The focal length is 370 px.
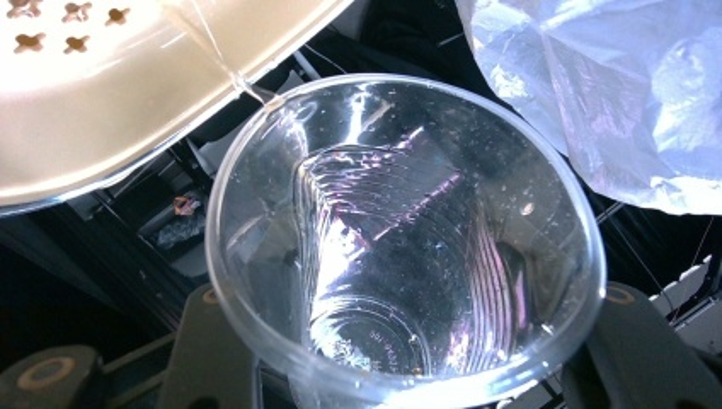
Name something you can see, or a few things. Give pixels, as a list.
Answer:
- pale blue bag (613, 94)
- cup (401, 247)

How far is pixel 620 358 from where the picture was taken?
5.7 centimetres

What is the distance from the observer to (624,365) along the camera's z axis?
0.056 metres

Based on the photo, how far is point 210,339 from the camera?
6.2 centimetres
